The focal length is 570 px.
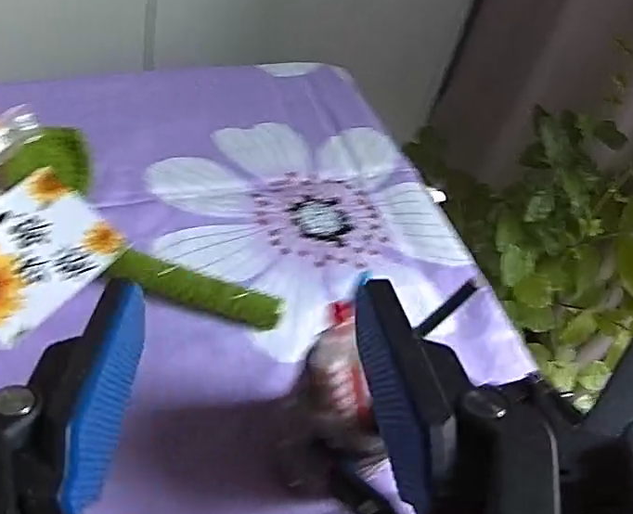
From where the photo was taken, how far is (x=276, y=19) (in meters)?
0.763

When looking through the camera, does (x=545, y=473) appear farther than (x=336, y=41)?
No

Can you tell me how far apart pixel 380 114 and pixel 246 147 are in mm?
584

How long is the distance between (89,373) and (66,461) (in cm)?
1.9

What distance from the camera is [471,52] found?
38.37 inches

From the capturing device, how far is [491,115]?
0.975 m

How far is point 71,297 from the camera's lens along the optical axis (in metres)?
0.353

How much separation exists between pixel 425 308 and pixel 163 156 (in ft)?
0.795

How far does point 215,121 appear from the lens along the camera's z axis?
0.495 meters

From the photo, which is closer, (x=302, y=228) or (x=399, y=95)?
(x=302, y=228)

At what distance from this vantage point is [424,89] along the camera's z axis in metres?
1.009

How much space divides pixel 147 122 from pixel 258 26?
362mm

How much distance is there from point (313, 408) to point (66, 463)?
178mm

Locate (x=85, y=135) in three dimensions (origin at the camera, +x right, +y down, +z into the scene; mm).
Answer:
(-194, -98, 445)

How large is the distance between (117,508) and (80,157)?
263 millimetres

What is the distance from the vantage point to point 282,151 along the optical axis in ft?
1.609

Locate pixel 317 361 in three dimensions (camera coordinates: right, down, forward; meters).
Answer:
(0.001, 0.042, 0.229)

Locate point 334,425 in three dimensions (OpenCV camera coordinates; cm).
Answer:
(0.9, 7.3, 24.0)

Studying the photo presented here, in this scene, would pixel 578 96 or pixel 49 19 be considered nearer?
pixel 49 19

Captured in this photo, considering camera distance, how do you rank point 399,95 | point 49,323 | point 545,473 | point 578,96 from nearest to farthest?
point 545,473 → point 49,323 → point 578,96 → point 399,95

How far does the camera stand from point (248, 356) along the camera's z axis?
1.187 ft

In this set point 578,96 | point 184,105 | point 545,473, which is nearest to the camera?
point 545,473

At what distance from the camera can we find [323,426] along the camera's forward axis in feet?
0.800
